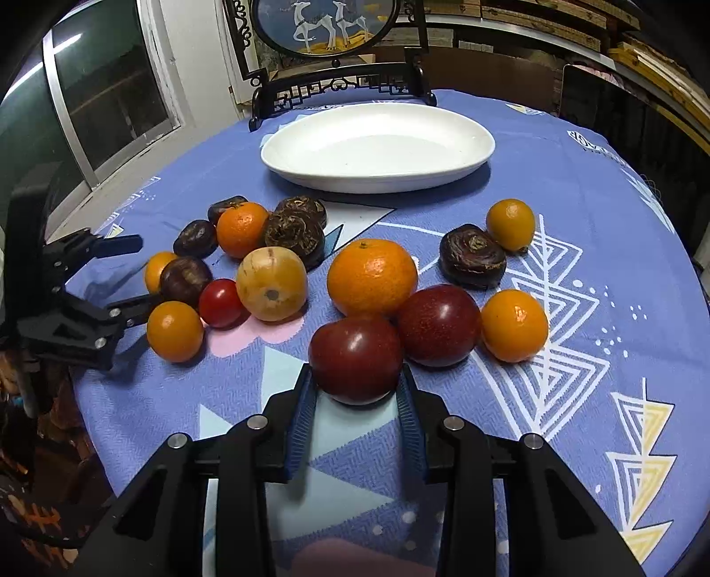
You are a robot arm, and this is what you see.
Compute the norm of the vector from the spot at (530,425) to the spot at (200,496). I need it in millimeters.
136 millimeters
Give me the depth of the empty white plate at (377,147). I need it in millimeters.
283 millimeters
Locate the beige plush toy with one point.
I don't see a beige plush toy.
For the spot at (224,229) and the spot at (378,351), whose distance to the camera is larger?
the spot at (224,229)
